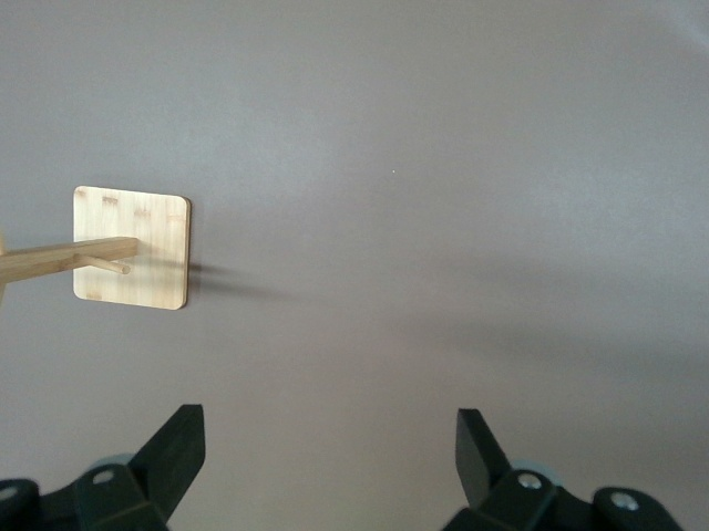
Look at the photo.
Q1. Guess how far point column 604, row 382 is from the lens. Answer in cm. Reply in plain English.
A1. Point column 604, row 382 sits 61.0 centimetres from the camera.

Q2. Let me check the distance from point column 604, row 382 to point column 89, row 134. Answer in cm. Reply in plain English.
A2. The distance of point column 604, row 382 from point column 89, row 134 is about 80.1 centimetres.

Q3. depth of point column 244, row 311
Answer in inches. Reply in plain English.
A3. From where the picture was taken, point column 244, row 311 is about 24.2 inches away.

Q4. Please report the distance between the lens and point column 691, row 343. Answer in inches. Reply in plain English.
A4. Point column 691, row 343 lies at roughly 23.5 inches from the camera.

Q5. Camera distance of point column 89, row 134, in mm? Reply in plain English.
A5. Seen from the camera, point column 89, row 134 lies at a depth of 583 millimetres.

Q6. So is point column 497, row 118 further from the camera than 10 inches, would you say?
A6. Yes.

